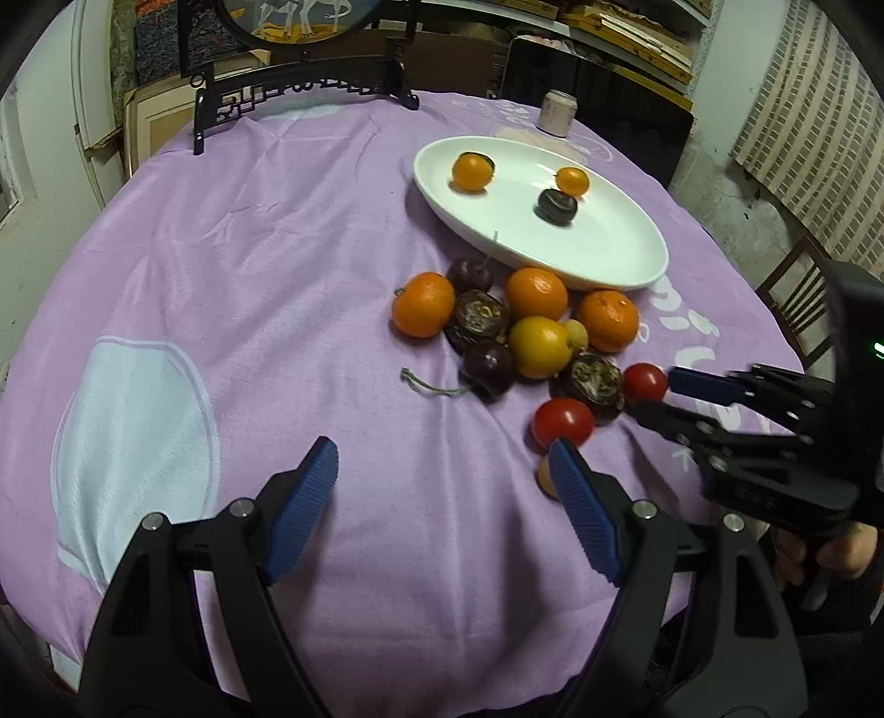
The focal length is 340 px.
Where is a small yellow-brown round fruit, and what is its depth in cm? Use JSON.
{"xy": [538, 340], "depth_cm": 17.2}
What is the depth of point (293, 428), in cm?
14.9
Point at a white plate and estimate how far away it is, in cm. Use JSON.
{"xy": [612, 245], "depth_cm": 29.7}
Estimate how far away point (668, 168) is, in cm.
119.6
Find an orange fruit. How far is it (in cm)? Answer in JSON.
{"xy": [425, 302], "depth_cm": 17.6}
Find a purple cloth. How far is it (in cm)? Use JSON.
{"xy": [443, 589], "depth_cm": 11.6}
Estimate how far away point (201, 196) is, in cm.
25.5
